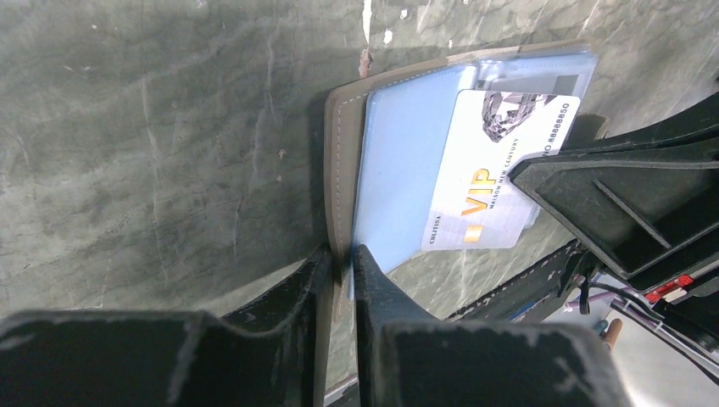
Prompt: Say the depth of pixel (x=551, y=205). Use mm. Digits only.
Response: 174

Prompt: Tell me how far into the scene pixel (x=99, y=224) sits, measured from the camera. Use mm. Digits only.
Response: 99

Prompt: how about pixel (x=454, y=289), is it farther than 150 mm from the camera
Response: yes

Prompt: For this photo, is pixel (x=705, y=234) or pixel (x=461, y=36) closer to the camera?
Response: pixel (x=461, y=36)

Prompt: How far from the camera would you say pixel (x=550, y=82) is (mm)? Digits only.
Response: 154

